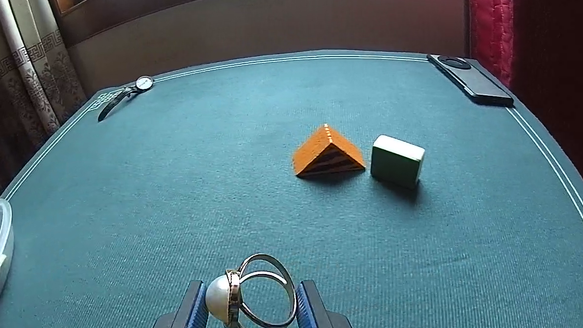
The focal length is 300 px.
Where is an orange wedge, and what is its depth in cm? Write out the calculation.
Pixel: (325, 153)
Edges: (322, 125), (330, 175)
Size in pixels = √((330 − 322)² + (175 − 125)²) = 51 px
True size ≈ 4.2 cm
Distance = focal length × true size ÷ size in pixels = 300 × 4.2 ÷ 51 = 24.7 cm
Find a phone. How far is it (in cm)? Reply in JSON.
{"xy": [468, 77], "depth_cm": 32.4}
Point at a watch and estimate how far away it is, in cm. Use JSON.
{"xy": [126, 93], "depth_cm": 46.1}
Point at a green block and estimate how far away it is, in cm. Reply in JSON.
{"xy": [397, 159], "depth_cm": 20.6}
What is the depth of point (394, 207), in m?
0.206
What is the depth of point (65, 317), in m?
0.190
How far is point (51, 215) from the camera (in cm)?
28.6
